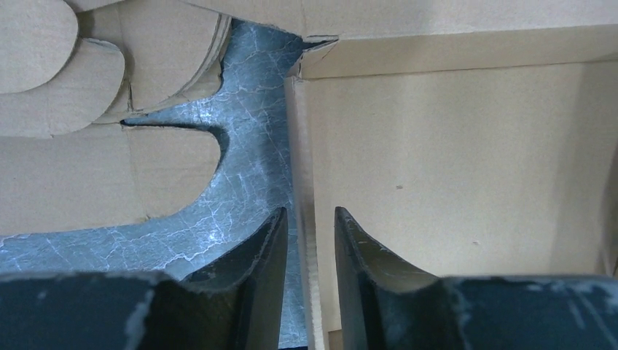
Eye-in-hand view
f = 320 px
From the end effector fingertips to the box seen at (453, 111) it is 11.8 centimetres.
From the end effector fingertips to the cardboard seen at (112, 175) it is 11.7 centimetres.
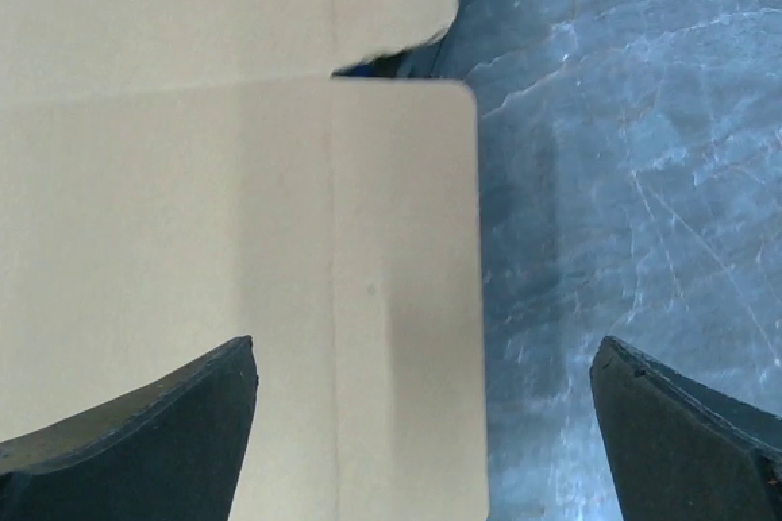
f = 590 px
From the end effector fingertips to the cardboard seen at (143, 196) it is 15.1 centimetres.
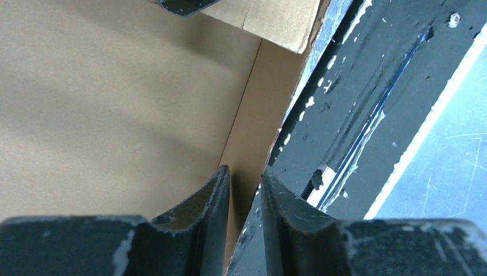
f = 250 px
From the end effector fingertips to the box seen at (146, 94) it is 7.7 centimetres.
